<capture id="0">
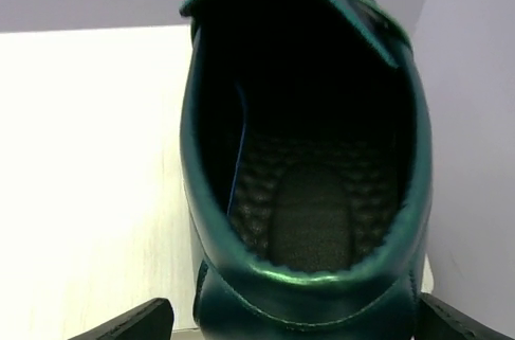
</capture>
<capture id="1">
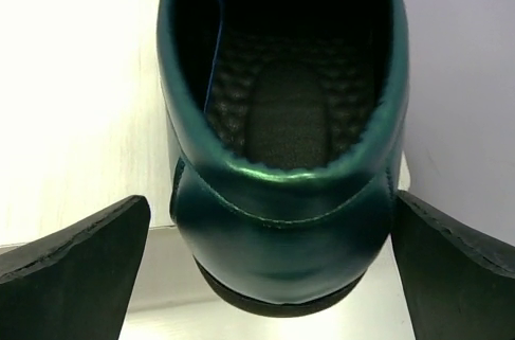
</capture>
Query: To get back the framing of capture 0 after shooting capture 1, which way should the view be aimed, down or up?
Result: Up.
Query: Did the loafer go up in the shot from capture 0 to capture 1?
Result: Yes.
